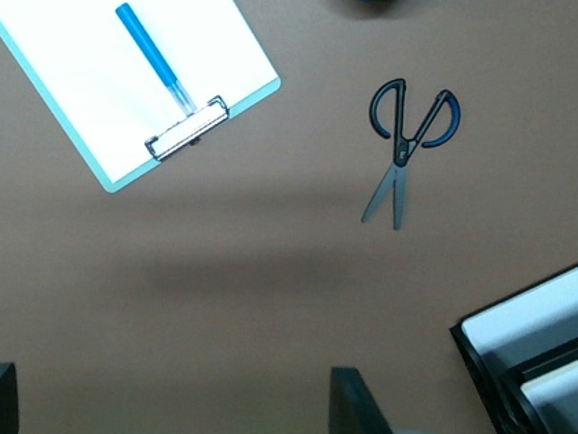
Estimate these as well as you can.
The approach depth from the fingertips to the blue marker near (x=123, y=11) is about 39.3 cm.
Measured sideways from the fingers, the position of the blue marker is 7.6 cm to the left.
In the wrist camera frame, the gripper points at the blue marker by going up.
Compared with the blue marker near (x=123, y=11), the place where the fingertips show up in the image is lower.
